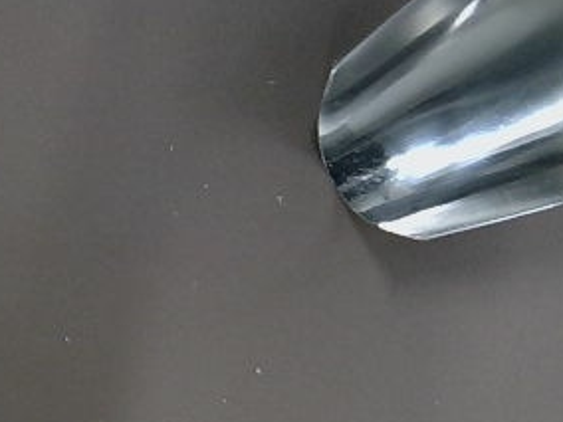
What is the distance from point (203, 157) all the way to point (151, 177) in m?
0.020

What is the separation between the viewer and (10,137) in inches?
12.96

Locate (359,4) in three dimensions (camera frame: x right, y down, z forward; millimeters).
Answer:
(28, -75, 348)

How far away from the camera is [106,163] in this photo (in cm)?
33.2

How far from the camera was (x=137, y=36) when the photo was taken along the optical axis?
13.30 inches

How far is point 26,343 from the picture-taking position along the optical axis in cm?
32.3

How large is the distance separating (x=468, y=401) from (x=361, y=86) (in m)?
0.120

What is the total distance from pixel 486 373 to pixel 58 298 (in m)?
0.157

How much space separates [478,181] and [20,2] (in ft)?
0.578

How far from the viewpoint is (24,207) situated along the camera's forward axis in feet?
1.074

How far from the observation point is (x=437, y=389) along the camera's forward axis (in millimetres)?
338

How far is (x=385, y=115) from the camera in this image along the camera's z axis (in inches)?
13.04

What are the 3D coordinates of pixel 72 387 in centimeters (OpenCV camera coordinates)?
(-7.6, 6.4, 32.3)

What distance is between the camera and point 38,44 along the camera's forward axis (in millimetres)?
333

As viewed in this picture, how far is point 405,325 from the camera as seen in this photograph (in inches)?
13.32

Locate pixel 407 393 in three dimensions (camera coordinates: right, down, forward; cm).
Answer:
(4.5, 6.6, 33.6)

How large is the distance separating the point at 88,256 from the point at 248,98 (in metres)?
0.083

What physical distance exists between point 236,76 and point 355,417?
131mm
